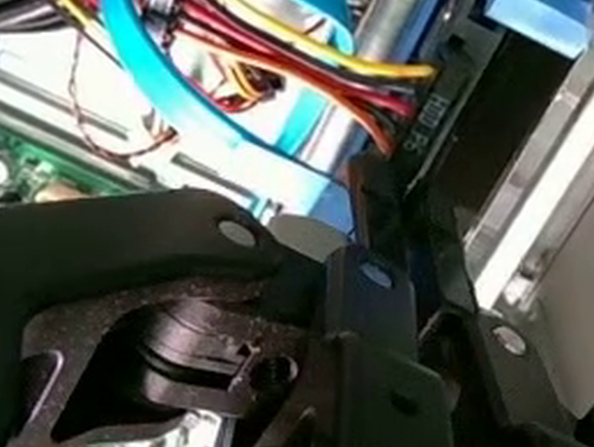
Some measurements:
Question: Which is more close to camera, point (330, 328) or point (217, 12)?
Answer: Point (330, 328)

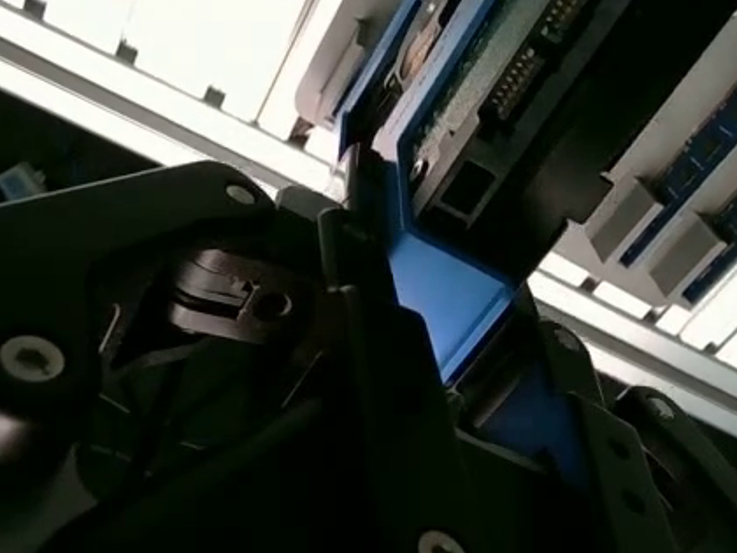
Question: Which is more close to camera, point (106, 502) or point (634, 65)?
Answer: Point (106, 502)

